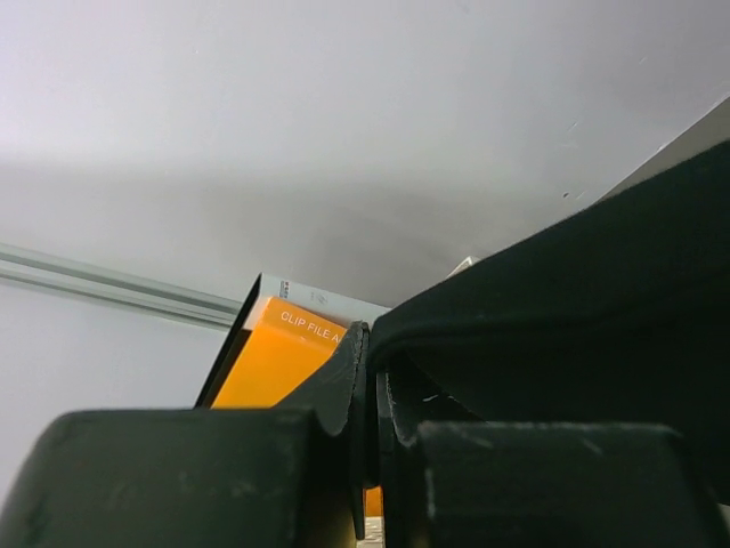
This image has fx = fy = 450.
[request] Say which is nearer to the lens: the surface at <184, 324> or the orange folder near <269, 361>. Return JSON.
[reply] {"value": "orange folder near <269, 361>"}
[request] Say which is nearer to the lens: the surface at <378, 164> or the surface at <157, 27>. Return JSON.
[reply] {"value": "surface at <157, 27>"}
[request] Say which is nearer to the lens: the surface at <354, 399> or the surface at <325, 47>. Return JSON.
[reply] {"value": "surface at <354, 399>"}
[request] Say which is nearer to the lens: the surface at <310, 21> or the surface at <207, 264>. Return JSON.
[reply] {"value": "surface at <310, 21>"}
